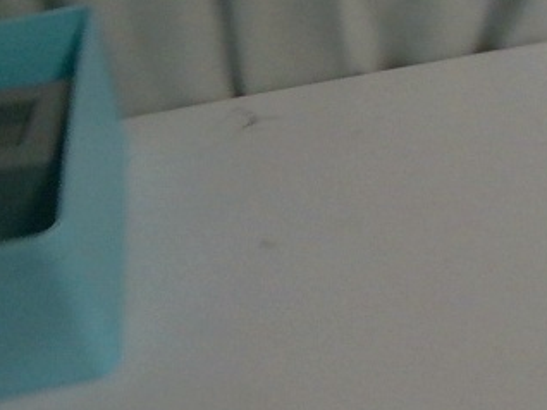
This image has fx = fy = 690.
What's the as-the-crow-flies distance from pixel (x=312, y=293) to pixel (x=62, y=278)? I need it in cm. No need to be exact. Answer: 14 cm
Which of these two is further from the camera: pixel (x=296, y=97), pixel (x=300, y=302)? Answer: pixel (x=296, y=97)
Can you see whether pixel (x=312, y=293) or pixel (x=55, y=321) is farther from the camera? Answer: pixel (x=312, y=293)
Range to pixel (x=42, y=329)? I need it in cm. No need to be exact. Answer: 32 cm
